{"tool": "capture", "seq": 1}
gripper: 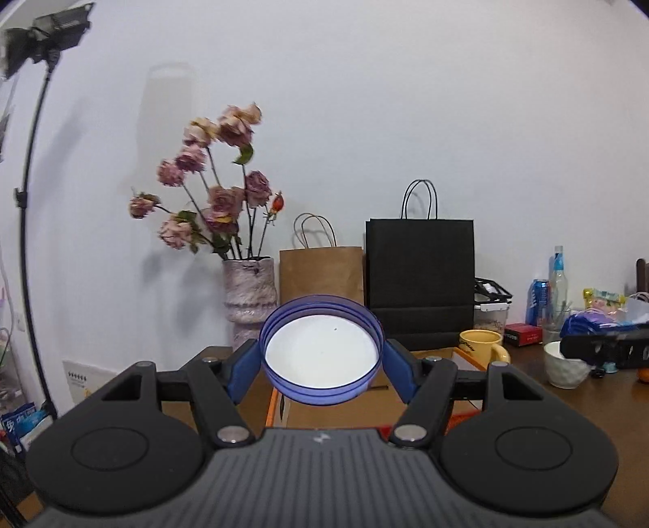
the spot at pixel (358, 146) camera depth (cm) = 75
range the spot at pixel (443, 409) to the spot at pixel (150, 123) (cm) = 106
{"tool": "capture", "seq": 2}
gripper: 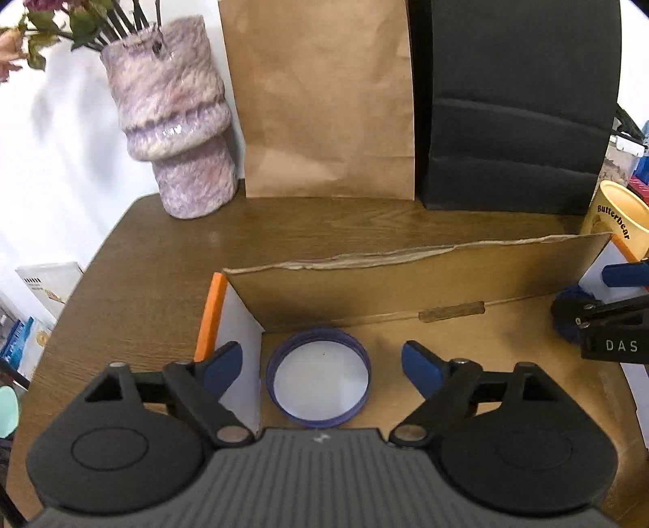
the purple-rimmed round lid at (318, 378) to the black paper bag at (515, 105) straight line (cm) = 31
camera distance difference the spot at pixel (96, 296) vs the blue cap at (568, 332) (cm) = 10
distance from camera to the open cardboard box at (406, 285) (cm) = 21
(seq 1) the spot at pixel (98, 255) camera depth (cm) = 83
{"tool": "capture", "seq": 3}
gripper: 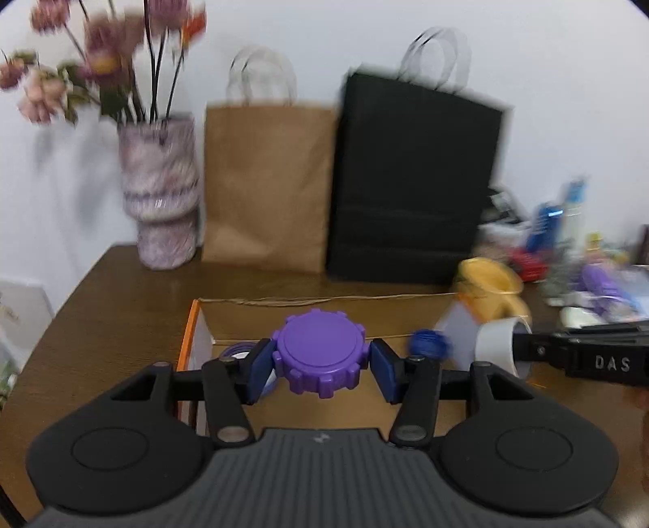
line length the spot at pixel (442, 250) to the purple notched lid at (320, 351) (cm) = 41
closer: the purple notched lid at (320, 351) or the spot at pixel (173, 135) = purple notched lid at (320, 351)
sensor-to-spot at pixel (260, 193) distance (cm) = 46
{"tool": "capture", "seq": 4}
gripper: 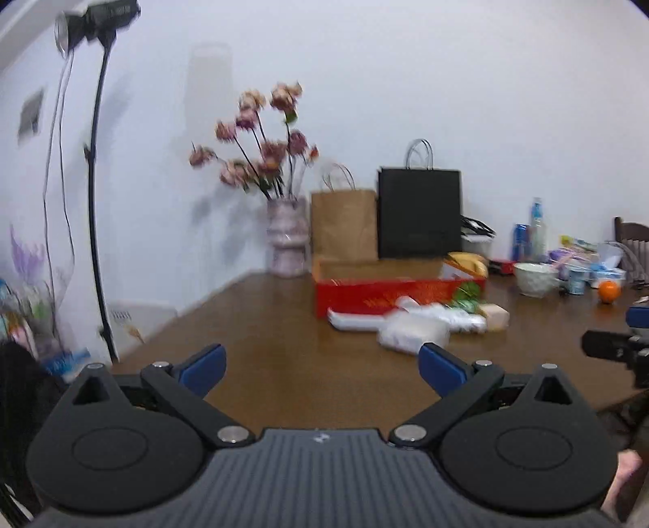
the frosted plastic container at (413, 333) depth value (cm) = 39
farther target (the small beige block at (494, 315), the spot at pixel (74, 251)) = spot at pixel (74, 251)
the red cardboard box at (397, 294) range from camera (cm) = 53
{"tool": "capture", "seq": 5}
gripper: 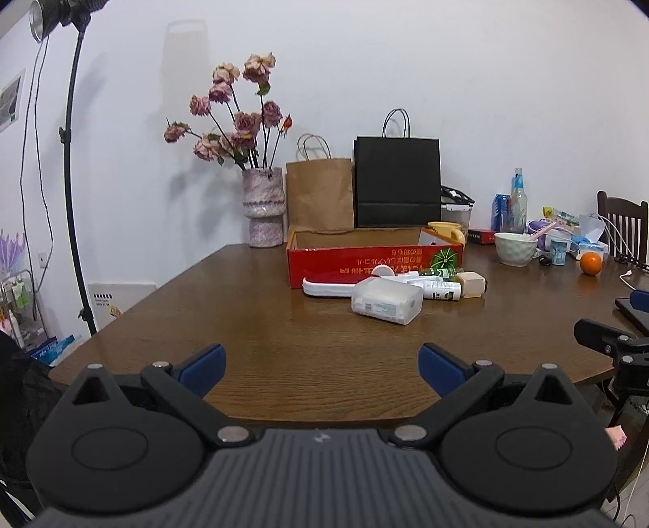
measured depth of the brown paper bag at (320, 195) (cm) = 91
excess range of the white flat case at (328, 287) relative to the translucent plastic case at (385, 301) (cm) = 9
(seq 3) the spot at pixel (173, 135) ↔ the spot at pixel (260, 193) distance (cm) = 16
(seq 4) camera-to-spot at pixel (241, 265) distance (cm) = 106
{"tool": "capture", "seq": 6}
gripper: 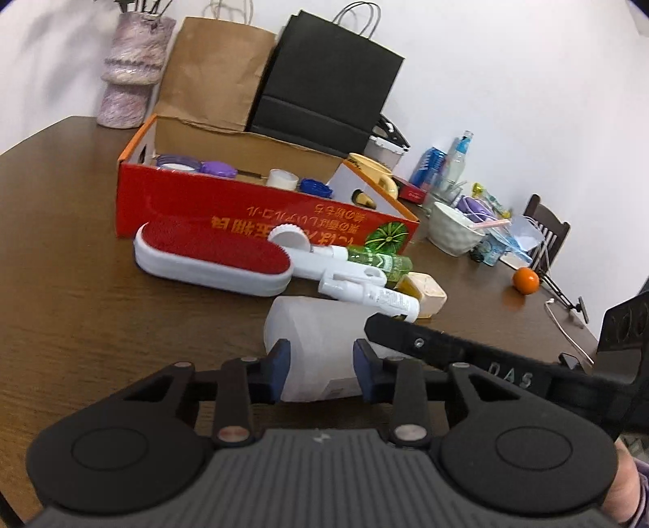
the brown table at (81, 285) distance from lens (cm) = 17
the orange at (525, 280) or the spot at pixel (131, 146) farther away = orange at (525, 280)
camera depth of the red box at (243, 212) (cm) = 26
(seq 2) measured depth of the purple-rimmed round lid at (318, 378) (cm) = 19
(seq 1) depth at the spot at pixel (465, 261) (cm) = 65
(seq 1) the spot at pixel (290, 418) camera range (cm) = 44
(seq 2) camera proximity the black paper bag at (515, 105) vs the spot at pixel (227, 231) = black paper bag at (515, 105)
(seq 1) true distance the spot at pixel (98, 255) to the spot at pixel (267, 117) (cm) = 72
